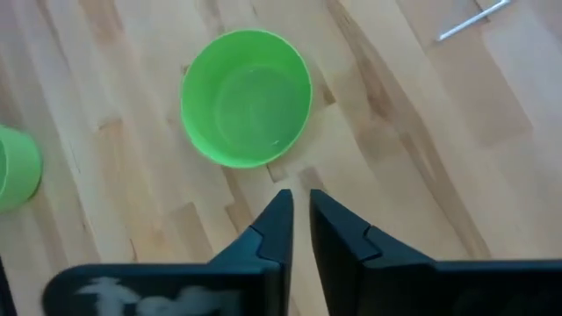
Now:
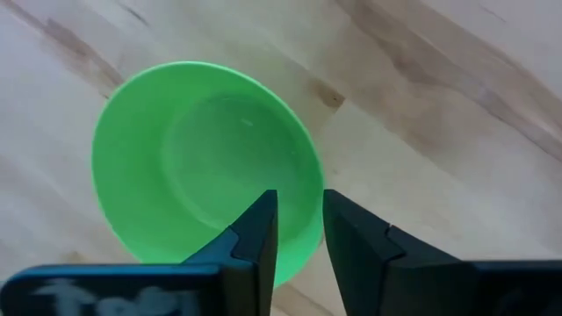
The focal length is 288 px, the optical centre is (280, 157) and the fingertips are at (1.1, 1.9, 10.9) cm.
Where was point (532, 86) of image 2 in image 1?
[427, 138]
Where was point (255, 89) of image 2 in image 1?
[296, 71]
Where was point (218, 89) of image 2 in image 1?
[272, 64]
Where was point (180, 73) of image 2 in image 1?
[262, 39]
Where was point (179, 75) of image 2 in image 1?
[260, 41]
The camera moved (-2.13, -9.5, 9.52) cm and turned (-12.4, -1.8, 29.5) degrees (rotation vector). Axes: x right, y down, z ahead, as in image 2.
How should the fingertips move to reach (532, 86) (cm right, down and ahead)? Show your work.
In image 1: (427, 138)
Lens distortion: small
Without the rotation = (427, 138) rotated by (12.4, 1.8, -29.5) degrees = (401, -5)
Shift in x = 401 - 532 = -131 px
Pixels from centre = 401 - 280 = 121 px
Depth = (focal length * move right - pixels from centre * move ahead) / shift = (288 * (-2.13) - 121 * 9.52) / (-131) = (-613.44 - 1151.92) / (-131) = -1765.36 / (-131) = 13.5 cm
Right of the camera ≈ 12.0 cm
Down from the camera ≈ -3.4 cm
Offset = (right, down, depth) - fingertips = (12.0, -3.4, 13.5) - (1.1, 1.9, 10.9) = (10.9, -5.3, 2.6) cm
Between the fingers? no
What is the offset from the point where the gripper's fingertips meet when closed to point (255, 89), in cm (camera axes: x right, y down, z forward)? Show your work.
In image 1: (296, 71)
Lens distortion: small
Without the rotation = (296, 71) rotated by (12.4, 1.8, -29.5) degrees = (241, 1)
Shift in y = 1 - 89 = -88 px
Pixels from centre = 1 - 157 = -156 px
Depth = (focal length * move down - pixels from centre * move ahead) / shift = (288 * (-9.5) - (-156) * 9.52) / (-88) = (-2736 - (-1485.12)) / (-88) = -1250.88 / (-88) = 14.2 cm
Right of the camera = (x - centre x) * depth / focal length = (255 - 280) * 14.2 / 288 = -1.2 cm
Down from the camera = (y - centre y) * depth / focal length = (89 - 157) * 14.2 / 288 = -3.4 cm
Offset = (right, down, depth) - fingertips = (-1.2, -3.4, 14.2) - (1.1, 1.9, 10.9) = (-2.3, -5.3, 3.3) cm
Between the fingers? no
